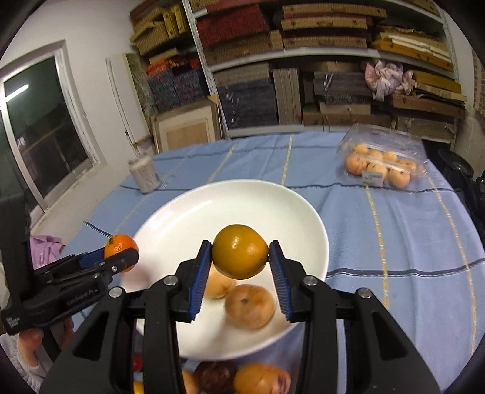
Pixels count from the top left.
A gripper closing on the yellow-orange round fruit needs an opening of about 4 centimetres.
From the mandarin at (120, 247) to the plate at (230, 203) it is 18 centimetres.
